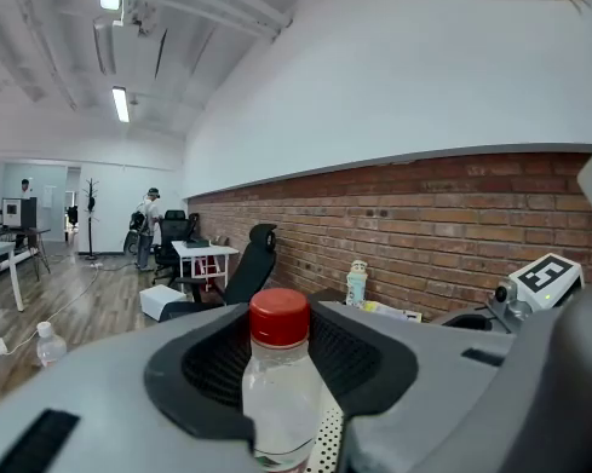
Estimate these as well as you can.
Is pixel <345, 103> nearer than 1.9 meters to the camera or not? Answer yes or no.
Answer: Yes
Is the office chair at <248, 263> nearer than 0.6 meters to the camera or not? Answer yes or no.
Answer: No
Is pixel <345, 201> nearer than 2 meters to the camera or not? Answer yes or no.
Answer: Yes
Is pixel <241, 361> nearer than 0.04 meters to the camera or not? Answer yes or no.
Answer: No
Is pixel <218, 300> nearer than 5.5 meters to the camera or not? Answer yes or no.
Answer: Yes
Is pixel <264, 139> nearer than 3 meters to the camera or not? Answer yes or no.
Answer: Yes
